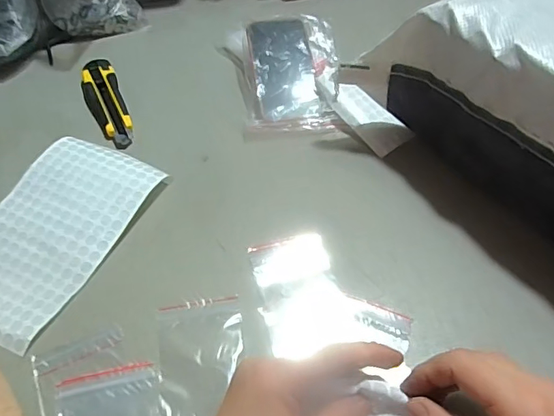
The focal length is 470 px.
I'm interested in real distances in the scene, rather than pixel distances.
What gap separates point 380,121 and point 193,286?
28.1 centimetres

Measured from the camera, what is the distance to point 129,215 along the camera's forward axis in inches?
17.58

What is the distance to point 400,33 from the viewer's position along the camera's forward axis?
44.6 cm

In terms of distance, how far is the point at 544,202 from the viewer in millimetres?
418

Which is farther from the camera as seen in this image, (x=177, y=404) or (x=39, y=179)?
(x=39, y=179)

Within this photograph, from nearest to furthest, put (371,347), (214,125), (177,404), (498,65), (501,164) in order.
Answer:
(371,347) < (177,404) < (498,65) < (501,164) < (214,125)

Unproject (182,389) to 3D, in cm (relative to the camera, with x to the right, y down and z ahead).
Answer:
(-7.0, 13.5, 35.2)

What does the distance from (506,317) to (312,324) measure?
0.162 meters

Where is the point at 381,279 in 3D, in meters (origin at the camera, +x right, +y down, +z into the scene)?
(0.092, 0.063, 0.417)

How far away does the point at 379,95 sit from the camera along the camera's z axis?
497 mm

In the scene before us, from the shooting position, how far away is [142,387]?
355 mm

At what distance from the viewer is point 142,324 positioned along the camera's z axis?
38.7cm

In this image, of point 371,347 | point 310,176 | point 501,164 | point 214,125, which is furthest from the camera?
point 214,125

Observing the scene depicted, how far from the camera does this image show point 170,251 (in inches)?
17.15

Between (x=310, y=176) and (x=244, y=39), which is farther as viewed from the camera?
(x=244, y=39)

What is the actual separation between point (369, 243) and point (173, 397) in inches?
8.42

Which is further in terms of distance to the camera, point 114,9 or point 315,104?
point 114,9

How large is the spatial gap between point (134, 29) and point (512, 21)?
0.500 m

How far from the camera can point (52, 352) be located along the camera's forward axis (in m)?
0.371

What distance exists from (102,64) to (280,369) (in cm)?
46.7

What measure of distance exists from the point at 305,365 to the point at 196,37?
52.8 cm

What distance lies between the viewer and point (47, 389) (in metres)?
0.352

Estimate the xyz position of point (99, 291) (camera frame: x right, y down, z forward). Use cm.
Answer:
(-15.1, 7.1, 40.4)
